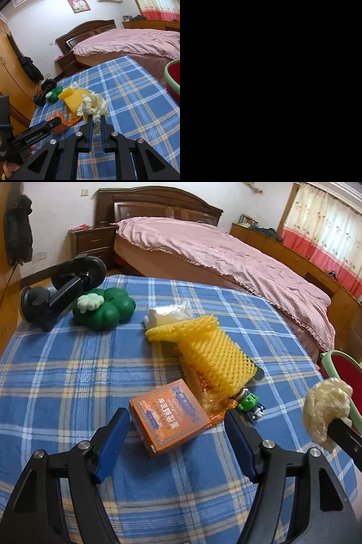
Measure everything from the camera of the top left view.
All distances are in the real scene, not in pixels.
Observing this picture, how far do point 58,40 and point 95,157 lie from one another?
230.1 centimetres

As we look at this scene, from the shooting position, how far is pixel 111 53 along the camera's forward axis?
0.874 m

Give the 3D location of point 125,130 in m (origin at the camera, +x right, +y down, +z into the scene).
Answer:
(0.074, 0.084, 0.153)

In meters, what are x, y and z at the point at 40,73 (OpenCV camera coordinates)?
(-1.009, -0.351, 1.490)

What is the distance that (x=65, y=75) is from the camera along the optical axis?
218.4 centimetres

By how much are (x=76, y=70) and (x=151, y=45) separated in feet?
5.557

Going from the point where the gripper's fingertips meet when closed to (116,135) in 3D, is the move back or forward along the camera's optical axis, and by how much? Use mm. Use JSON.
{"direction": "back", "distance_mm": 58}

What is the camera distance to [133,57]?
2.162ft

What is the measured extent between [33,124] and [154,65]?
0.878m

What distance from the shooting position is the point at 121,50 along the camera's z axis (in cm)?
74.7

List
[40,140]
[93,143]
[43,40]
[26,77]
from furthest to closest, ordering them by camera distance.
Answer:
1. [43,40]
2. [26,77]
3. [93,143]
4. [40,140]

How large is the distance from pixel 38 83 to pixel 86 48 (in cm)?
127.4

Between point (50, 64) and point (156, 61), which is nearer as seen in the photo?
point (156, 61)

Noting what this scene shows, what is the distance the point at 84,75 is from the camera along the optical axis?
1.379 feet

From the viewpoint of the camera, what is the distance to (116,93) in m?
0.243

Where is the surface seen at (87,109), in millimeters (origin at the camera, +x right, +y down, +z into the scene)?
(-3, 27, 119)

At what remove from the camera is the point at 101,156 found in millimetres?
131

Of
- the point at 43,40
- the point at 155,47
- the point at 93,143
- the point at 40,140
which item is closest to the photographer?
the point at 40,140

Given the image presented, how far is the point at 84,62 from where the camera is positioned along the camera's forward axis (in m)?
1.668

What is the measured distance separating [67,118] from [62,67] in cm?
174.3

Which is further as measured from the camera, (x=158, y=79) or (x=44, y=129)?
(x=158, y=79)

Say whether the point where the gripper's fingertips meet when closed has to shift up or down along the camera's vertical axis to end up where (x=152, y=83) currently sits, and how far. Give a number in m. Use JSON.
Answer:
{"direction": "up", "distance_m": 0.068}

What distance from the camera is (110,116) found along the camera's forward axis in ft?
0.639

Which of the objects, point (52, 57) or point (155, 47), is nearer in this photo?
point (155, 47)

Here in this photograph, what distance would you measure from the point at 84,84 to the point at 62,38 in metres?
2.049

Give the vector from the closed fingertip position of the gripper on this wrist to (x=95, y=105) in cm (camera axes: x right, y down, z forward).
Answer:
(-0.2, -2.2, 0.3)

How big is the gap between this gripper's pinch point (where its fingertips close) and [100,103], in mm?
26
